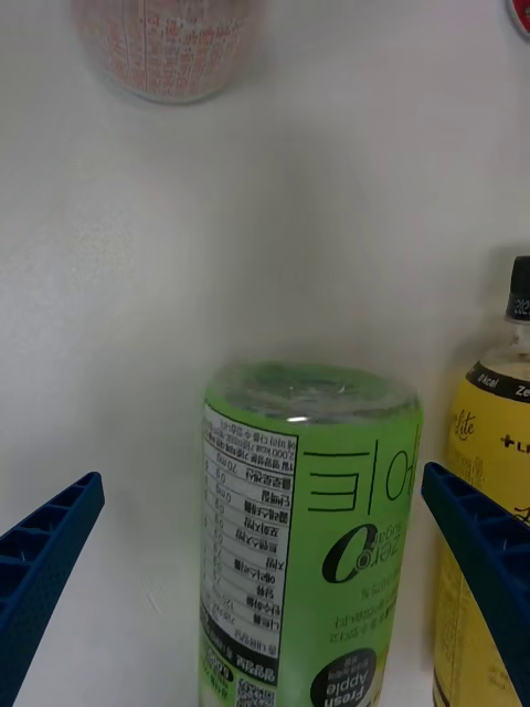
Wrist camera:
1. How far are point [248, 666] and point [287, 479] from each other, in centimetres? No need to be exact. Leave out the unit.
6
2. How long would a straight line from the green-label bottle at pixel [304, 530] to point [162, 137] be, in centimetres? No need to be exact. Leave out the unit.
12
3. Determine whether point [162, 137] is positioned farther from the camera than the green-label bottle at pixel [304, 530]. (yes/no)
yes
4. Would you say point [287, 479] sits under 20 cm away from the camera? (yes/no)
yes
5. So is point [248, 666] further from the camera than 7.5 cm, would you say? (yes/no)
yes
